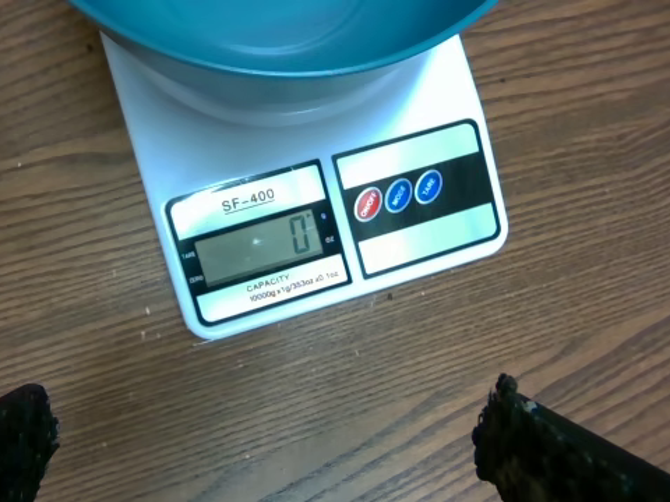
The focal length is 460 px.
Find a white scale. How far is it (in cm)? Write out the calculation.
Location: (313, 211)
Edges: (147, 192), (479, 99)
Apparent span = √((479 − 147)² + (192 − 99)²) = 345 px
Actual span ≈ 15.2 cm
Distance = focal length × actual span / apparent span = 460 × 15.2 / 345 = 20.3 cm
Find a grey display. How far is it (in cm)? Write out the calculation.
Location: (279, 241)
Edges: (201, 264), (317, 231)
Apparent span = √((317 − 201)² + (264 − 231)²) = 121 px
Actual span ≈ 5.1 cm
Distance = focal length × actual span / apparent span = 460 × 5.1 / 121 = 19.4 cm
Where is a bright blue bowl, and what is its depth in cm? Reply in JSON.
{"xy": [298, 39], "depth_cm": 19.3}
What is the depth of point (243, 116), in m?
0.187
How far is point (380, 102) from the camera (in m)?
0.197
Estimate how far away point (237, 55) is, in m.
0.188
